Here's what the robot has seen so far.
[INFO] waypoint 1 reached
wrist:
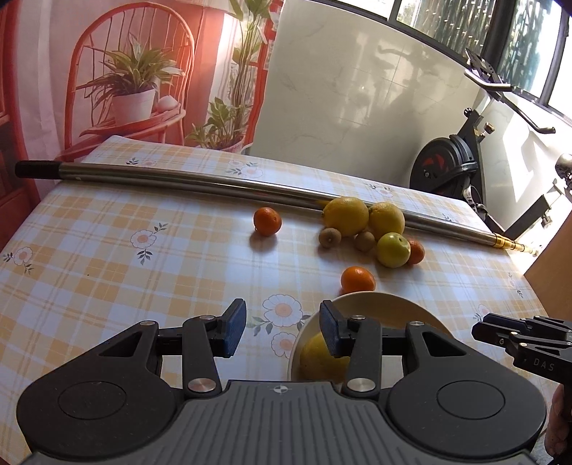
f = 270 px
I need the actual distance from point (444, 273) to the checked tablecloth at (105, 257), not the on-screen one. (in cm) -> Roughly 45.9 centimetres.
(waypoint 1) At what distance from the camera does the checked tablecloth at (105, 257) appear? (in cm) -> Roughly 24.9 centimetres.
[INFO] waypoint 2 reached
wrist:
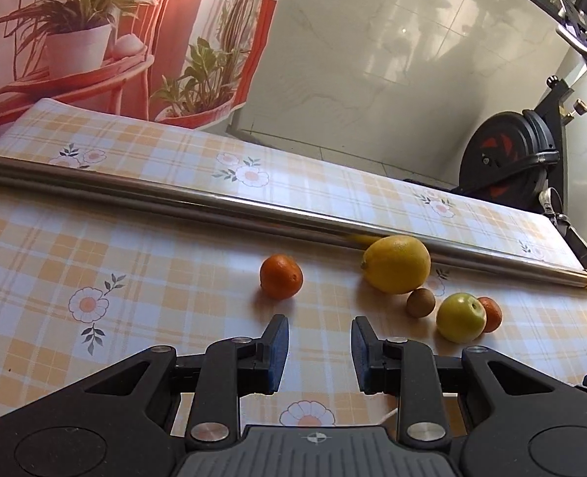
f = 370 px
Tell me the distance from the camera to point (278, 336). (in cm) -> Roughly 11.8 centimetres.
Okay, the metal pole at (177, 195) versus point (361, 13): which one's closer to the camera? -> The metal pole at (177, 195).
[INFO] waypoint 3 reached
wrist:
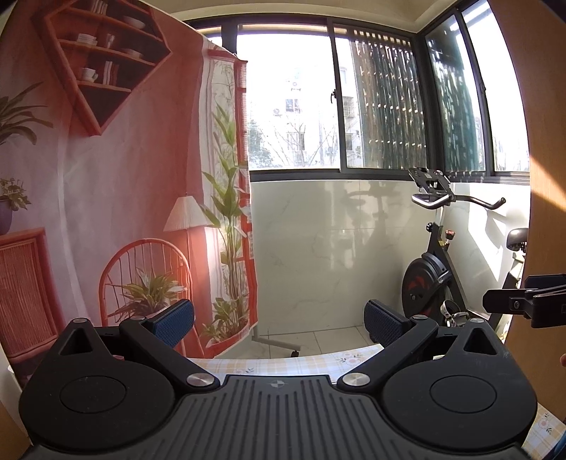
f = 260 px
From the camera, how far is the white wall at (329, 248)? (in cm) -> Roughly 161.5 centimetres.
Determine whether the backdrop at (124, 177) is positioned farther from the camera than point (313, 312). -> No.
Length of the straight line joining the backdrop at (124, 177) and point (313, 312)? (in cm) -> Roughly 136.5 centimetres.
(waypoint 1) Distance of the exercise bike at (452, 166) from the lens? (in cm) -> Roughly 112.6 centimetres.
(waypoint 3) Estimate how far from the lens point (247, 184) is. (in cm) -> Roughly 134.7 centimetres.
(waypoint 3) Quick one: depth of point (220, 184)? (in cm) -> Roughly 114.6 centimetres.
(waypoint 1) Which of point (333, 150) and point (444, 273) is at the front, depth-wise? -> Point (444, 273).
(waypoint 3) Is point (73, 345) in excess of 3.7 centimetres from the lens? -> Yes.
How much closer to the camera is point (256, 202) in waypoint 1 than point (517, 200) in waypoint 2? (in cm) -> 72.6 centimetres.
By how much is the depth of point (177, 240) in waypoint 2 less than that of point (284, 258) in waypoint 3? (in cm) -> 128.0 centimetres.
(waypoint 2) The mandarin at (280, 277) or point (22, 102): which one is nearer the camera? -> The mandarin at (280, 277).
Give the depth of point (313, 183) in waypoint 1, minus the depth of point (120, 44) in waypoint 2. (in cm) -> -9.4 centimetres.
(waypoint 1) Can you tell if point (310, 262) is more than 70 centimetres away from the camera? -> No.
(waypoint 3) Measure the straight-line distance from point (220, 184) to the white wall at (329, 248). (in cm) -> Roughly 79.6 centimetres.
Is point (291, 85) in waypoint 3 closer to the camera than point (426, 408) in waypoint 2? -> No.
